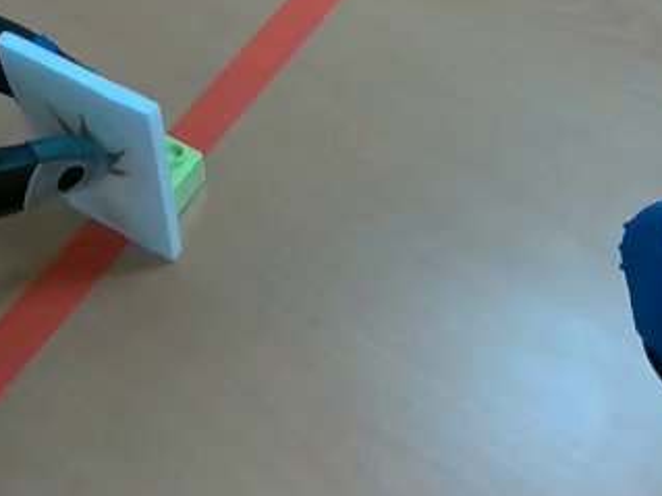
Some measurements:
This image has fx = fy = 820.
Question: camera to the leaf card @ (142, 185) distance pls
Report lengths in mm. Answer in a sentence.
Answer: The estimated depth of the leaf card @ (142, 185) from the camera is 282 millimeters.

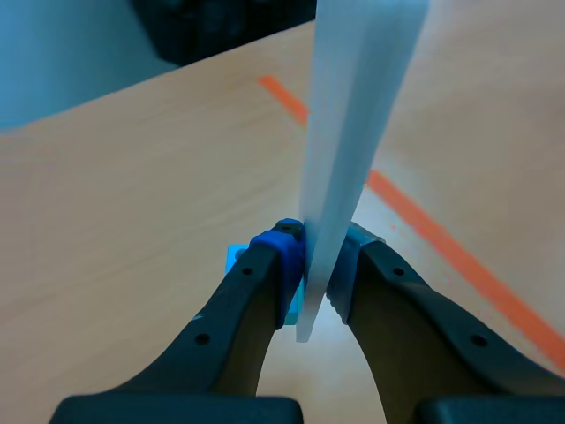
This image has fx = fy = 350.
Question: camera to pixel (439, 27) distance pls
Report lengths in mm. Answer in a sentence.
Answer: The estimated depth of pixel (439, 27) from the camera is 493 millimeters.

